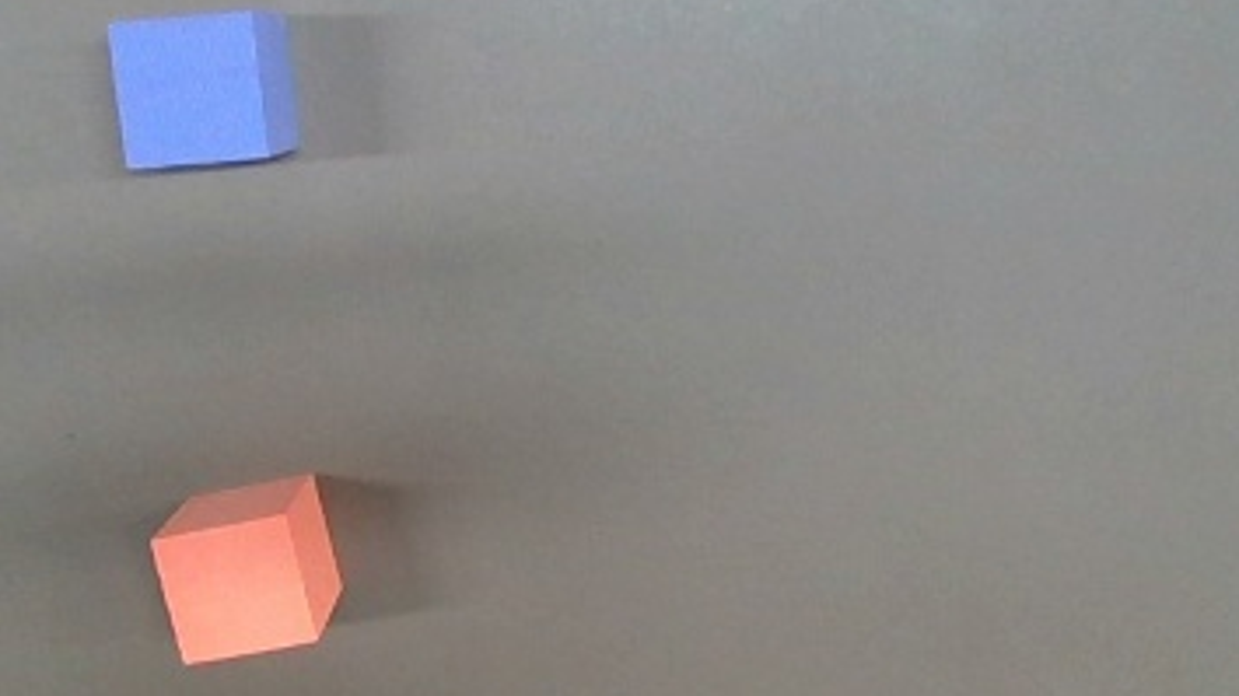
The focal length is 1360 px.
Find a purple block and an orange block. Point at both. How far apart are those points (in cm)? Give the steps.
Purple block: pixel (201, 85), depth ≈ 54.2 cm
Orange block: pixel (246, 564), depth ≈ 58.5 cm
Offset in the image plane ≈ 20.1 cm
Depth offset = 58.5 - 54.2 = 4.3 cm
Straight-line distance = √(offset in the image plane² + depth offset²) = √(20.1² + 4.3²) = 20.6 cm
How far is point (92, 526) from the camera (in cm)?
64.9
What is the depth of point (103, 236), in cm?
62.0
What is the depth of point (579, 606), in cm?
65.1
